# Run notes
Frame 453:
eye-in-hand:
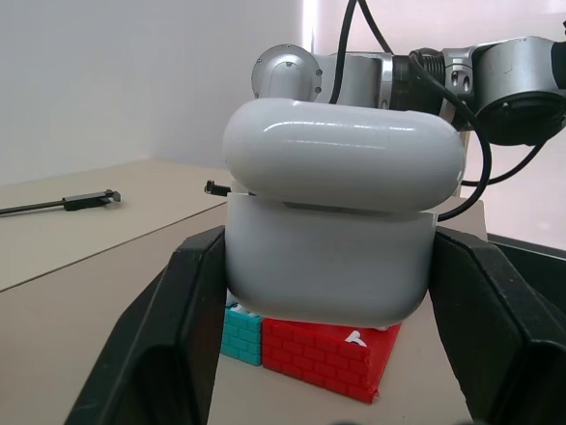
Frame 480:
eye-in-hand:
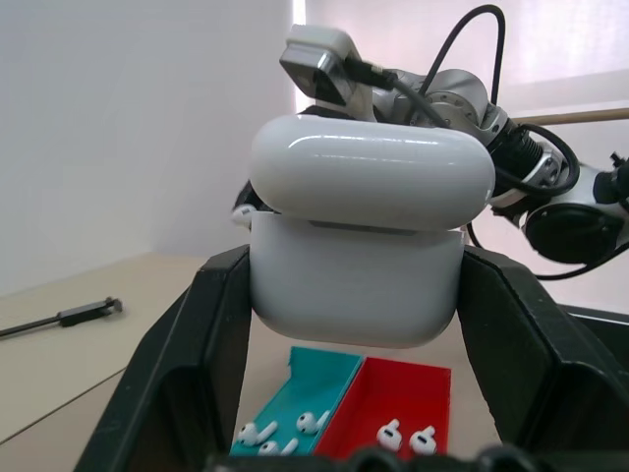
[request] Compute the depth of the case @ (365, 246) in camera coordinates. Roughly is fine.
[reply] 9 centimeters.
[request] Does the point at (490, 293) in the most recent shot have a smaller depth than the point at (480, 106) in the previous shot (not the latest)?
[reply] Yes.
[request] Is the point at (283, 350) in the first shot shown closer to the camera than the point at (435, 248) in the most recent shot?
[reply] No.
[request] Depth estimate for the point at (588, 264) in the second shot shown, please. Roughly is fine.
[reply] 34 centimeters.
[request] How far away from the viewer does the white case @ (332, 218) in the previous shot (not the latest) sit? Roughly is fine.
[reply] 9 centimeters.
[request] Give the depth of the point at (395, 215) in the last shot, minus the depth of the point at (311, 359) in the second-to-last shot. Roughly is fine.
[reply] -14 centimeters.
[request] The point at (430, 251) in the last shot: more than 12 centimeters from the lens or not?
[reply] No.
